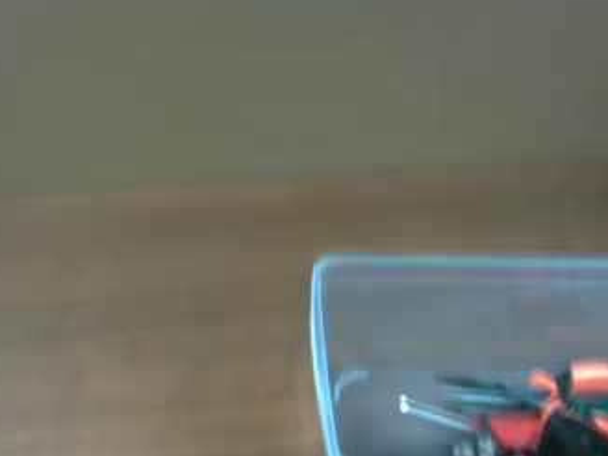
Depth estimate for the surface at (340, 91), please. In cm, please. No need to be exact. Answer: 69 centimetres.
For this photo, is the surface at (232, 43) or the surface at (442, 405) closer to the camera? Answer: The surface at (442, 405).
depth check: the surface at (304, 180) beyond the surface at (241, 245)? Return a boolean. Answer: True
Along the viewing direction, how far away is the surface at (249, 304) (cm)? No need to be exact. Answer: 53 centimetres.
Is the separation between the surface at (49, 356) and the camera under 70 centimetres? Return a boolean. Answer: True
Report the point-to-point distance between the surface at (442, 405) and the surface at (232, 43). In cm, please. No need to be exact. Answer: 41 centimetres.
